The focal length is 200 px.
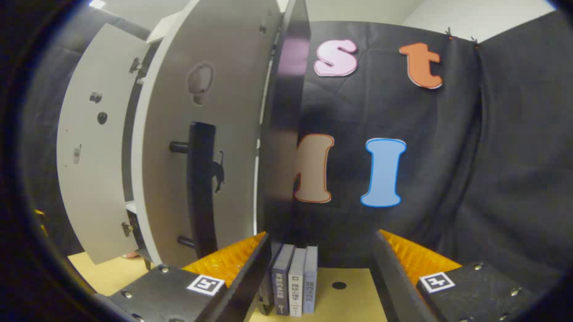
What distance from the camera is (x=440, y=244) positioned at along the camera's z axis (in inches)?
25.88

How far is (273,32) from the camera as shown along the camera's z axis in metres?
0.327

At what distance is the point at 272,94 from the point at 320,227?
0.674 metres

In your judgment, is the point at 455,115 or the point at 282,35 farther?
the point at 455,115

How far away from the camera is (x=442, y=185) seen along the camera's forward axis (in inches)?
24.00

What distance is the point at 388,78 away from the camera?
663mm

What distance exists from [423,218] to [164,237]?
34.60 inches

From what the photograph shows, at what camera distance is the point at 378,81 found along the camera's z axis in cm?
67.9

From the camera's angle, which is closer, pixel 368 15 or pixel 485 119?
pixel 485 119

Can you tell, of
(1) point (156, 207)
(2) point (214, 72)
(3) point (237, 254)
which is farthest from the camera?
(2) point (214, 72)

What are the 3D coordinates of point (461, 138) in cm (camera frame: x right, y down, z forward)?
(69.3, -9.9, 55.7)

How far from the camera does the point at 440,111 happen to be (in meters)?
0.598

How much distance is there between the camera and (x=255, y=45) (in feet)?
0.925

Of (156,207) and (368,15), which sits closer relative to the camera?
(156,207)

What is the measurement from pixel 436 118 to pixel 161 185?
0.875 metres

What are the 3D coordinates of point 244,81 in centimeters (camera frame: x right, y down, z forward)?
(-7.0, -14.0, 28.6)

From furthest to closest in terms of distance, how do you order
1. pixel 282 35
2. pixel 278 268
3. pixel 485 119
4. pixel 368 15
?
pixel 368 15
pixel 485 119
pixel 278 268
pixel 282 35

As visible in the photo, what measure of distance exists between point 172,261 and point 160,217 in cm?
6.2

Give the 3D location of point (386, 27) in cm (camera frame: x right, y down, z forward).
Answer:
(43.9, -72.5, 64.3)

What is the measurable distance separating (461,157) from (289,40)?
0.809 metres

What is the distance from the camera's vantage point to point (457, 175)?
1.971 ft

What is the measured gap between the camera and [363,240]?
2.459ft
